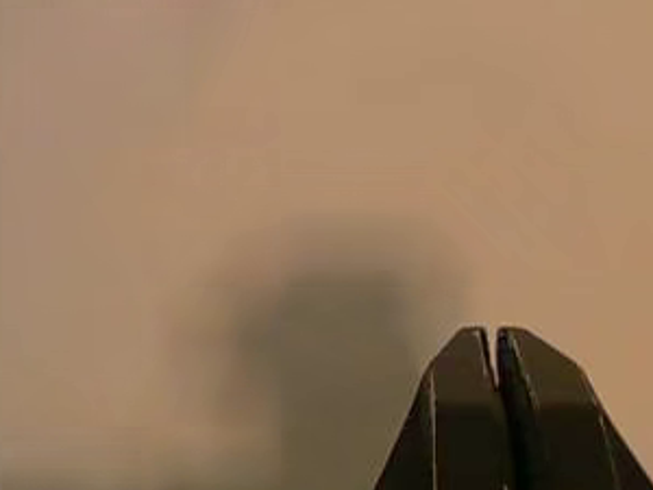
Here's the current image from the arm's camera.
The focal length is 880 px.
Q: I want to know how far point column 527, row 393 is from the camera. Give it in centimetres. Use a full sentence.
A: The range from the camera to point column 527, row 393 is 8.3 cm.
Q: Kindly provide the distance between point column 582, row 488 and point column 473, row 451. Give it in centimetres. Use a full sentence.
A: The estimated distance from point column 473, row 451 to point column 582, row 488 is 1.0 cm.
Q: Find the distance between point column 582, row 488 and the camera. Give it in centimetres. Use a full sentence.
A: Measured from the camera, point column 582, row 488 is 7.2 cm away.
